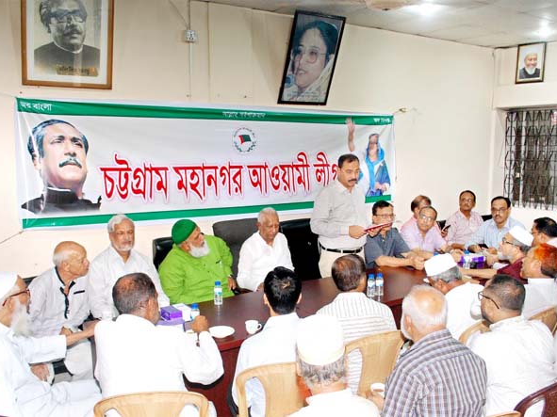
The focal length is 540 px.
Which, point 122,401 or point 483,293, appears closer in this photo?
point 122,401

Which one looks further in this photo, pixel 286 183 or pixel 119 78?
pixel 286 183

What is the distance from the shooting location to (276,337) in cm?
232

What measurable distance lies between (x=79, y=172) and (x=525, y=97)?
555 centimetres

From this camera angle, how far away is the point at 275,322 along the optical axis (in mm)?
2398

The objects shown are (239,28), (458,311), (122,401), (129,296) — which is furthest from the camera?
(239,28)

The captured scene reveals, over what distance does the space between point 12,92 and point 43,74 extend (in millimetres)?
257

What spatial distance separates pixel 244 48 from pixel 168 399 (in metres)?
3.82

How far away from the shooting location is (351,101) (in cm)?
592

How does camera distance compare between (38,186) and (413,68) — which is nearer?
(38,186)

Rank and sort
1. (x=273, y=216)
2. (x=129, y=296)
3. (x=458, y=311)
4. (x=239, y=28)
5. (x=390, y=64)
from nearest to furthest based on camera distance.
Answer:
(x=129, y=296)
(x=458, y=311)
(x=273, y=216)
(x=239, y=28)
(x=390, y=64)

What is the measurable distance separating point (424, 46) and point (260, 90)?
7.97 ft

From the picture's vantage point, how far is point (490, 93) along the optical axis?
724 centimetres

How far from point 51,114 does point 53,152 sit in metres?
0.29

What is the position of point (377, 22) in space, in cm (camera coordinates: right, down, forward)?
(104, -196, 561)

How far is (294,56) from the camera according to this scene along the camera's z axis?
5177 millimetres

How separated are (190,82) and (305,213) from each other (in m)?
1.84

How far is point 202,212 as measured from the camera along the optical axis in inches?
195

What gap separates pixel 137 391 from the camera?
6.96 feet

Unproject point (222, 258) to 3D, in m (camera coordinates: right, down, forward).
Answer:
(-0.45, 0.40, 4.32)

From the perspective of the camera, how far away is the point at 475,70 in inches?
275

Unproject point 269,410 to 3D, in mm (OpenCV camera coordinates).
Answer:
(-39, 838, 2217)

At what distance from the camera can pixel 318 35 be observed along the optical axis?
5158mm
